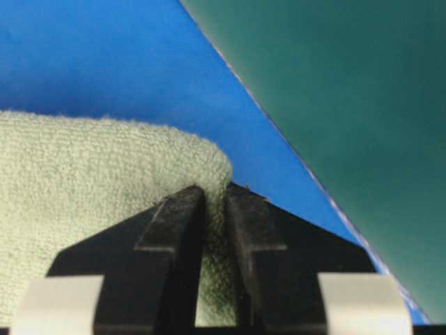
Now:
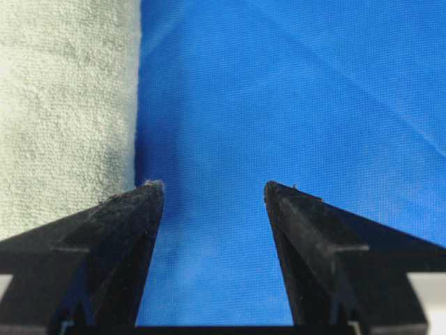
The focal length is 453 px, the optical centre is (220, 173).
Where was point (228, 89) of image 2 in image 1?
out of view
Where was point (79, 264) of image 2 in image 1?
on the gripper
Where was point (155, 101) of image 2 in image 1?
out of view
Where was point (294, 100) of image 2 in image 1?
out of view
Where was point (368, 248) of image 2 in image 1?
on the gripper
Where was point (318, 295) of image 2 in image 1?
on the gripper
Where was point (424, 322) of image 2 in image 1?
on the gripper
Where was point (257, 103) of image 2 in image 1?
out of view
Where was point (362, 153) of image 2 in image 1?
out of view
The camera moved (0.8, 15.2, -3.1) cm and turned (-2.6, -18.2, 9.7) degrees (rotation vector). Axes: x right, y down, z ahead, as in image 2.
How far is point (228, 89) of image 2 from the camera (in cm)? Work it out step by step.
Same point in image 1: out of view, so can't triangulate
Depth by eye ≈ 26.1 cm
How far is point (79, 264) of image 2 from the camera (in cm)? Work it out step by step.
Same point in image 1: it moves with the camera, so can't triangulate
Depth by eye ≈ 8.4 cm
